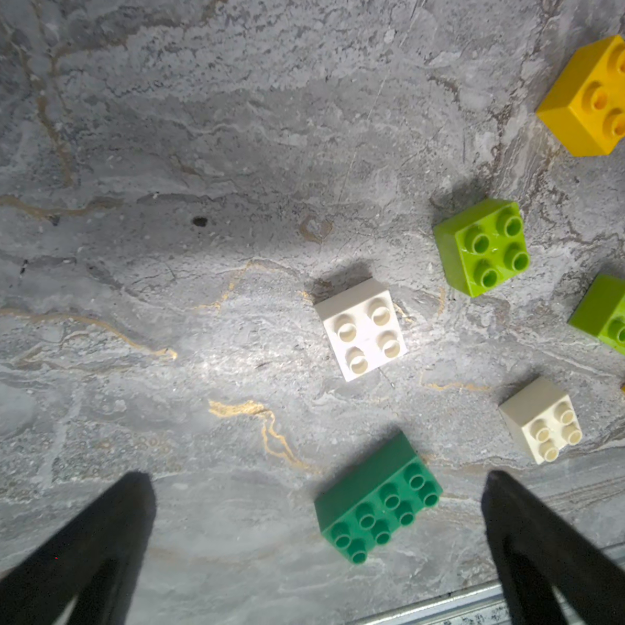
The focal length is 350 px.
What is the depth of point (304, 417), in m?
0.186
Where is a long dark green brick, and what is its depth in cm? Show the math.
Location: (379, 497)
Edges: (325, 538), (422, 461)
Apparent size = √((422 − 325)² + (538 − 461)²) = 124 px
Real size ≈ 6.4 cm
Distance = focal length × real size ÷ apparent size = 350 × 6.4 ÷ 124 = 18.1 cm
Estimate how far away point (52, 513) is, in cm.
17.1
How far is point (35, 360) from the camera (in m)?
0.150
